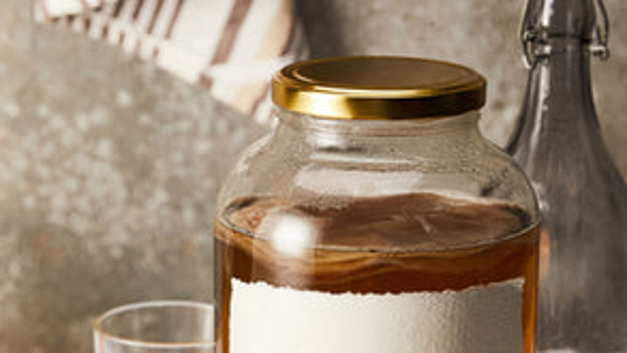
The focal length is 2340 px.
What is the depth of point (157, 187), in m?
1.488
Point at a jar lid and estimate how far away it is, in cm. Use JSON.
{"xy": [377, 88], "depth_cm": 102.7}
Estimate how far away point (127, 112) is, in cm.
147.8
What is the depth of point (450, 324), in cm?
103.8
